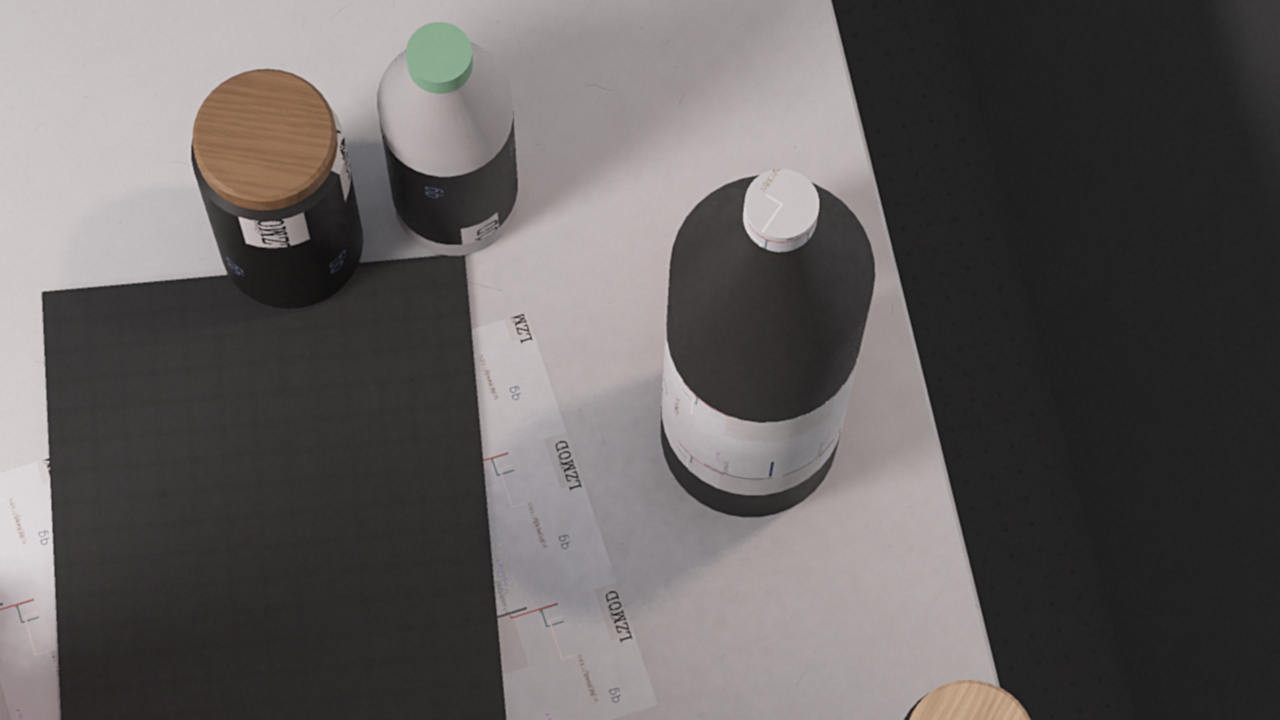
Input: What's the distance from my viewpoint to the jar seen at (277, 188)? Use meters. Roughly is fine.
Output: 1.5
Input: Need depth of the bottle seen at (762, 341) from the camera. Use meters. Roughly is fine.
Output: 1.4
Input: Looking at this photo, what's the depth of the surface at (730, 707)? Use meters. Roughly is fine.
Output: 1.6
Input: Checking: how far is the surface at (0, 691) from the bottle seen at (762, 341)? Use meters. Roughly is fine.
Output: 0.4
